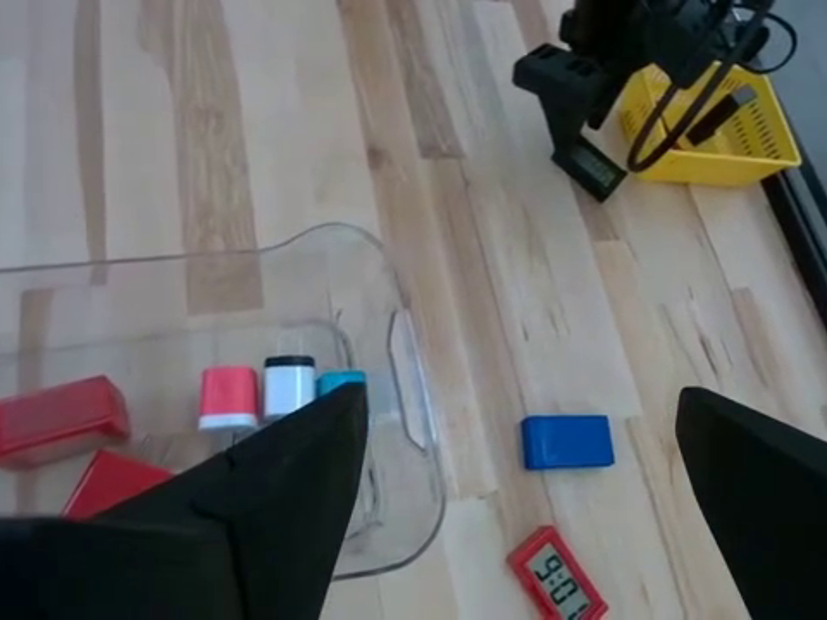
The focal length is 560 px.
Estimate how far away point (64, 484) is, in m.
0.300
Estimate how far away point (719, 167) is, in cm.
49.3
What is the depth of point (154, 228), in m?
0.367
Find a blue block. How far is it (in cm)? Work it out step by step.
Pixel: (567, 441)
Edge pixels: (521, 443), (610, 438)
Size in the image = √((610 - 521)² + (443 - 438)²) = 89 px
Physical size ≈ 6.5 cm
Distance from the camera = focal length · physical size / size in the image = 560 · 6.5 / 89 = 40.9 cm
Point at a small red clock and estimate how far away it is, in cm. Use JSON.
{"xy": [553, 577], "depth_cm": 35.1}
